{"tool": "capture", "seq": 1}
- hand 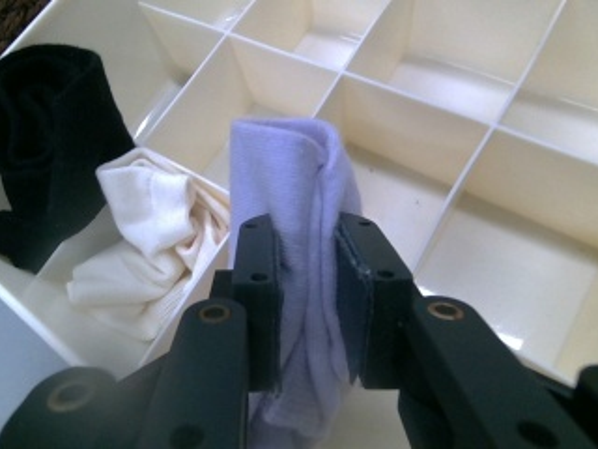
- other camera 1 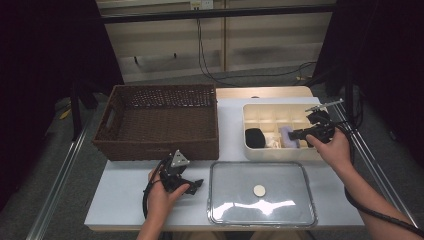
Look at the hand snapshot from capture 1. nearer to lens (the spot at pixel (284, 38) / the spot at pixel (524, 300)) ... The spot at pixel (524, 300).
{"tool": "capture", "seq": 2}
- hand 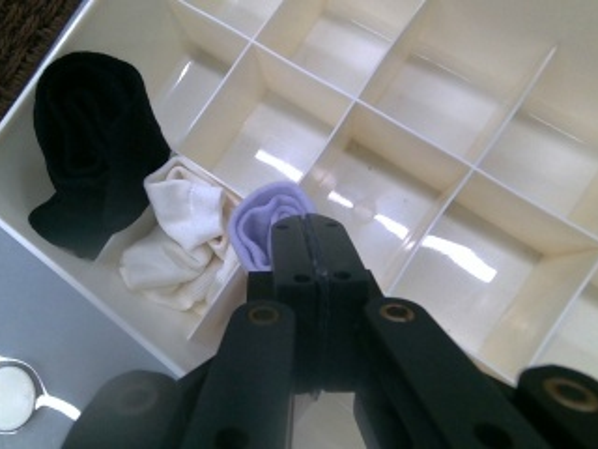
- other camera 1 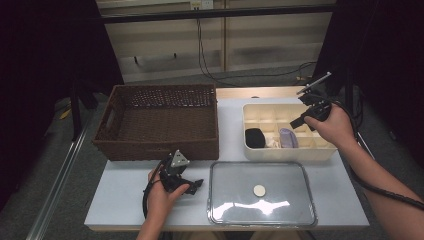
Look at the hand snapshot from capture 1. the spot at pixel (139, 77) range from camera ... 21.1 cm.
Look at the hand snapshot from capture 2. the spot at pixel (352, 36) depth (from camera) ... 23.3 cm.
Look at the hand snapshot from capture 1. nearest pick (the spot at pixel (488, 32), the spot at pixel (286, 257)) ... The spot at pixel (286, 257).
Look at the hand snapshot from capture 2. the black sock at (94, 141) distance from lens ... 16.8 cm.
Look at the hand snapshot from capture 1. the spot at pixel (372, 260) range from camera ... 8.1 cm.
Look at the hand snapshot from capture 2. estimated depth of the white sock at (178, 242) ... 18.3 cm.
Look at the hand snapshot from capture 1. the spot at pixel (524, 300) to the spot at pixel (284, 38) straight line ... 16.5 cm.
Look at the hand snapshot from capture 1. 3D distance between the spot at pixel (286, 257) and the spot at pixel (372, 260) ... 2.3 cm.
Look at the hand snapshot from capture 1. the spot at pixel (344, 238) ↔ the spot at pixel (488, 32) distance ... 14.1 cm.
